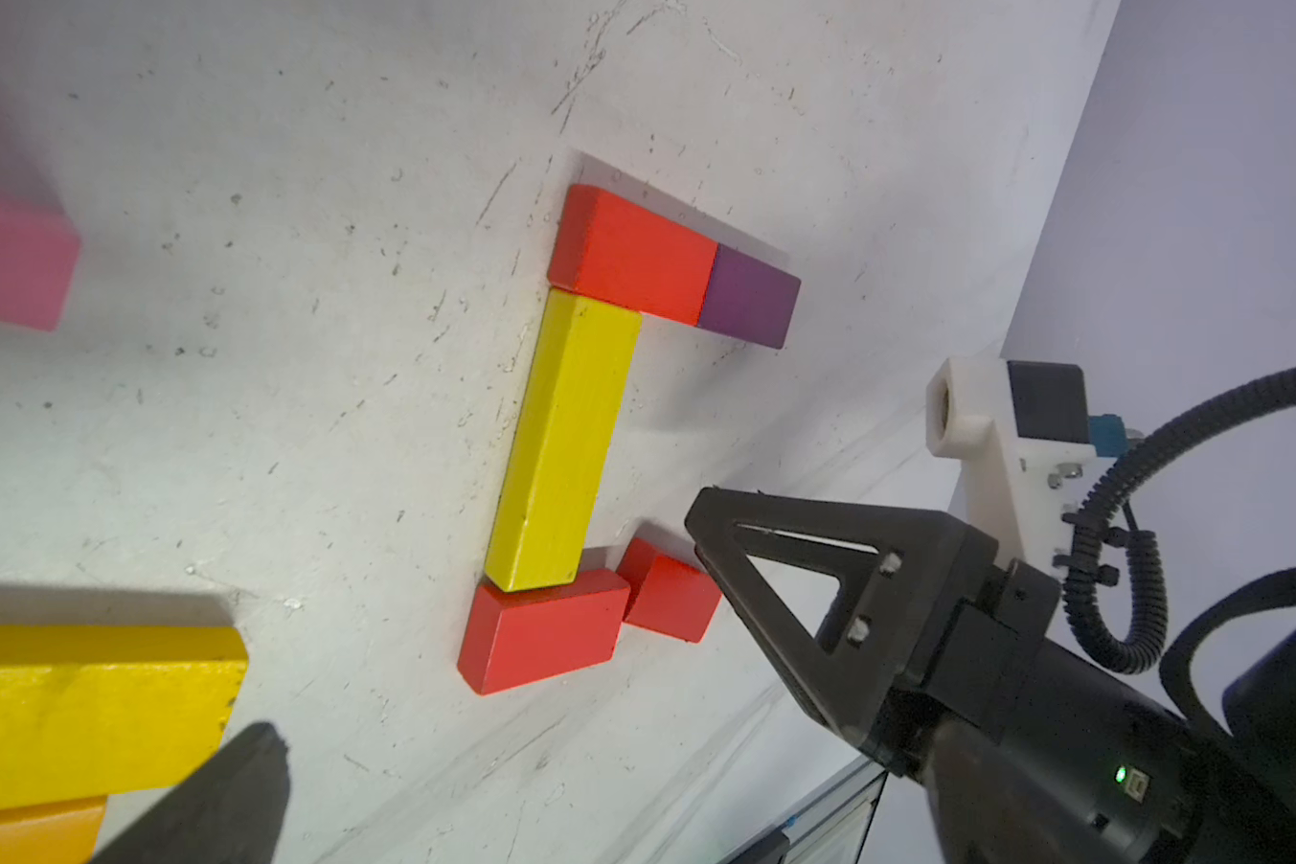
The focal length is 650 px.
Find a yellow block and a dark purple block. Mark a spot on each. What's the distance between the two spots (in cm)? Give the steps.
Yellow block: at (588, 333), depth ≈ 19.6 cm
Dark purple block: at (748, 305), depth ≈ 24.8 cm
Gap across the image ≈ 6.1 cm
Depth gap = 24.8 − 19.6 = 5.2 cm
Distance = √(gap across the image² + depth gap²) = √(6.1² + 5.2²) = 8.0 cm
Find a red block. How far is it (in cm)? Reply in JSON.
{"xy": [544, 632], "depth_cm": 21.8}
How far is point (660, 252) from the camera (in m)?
0.21
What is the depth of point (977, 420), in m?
0.23
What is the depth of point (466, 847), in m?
0.24
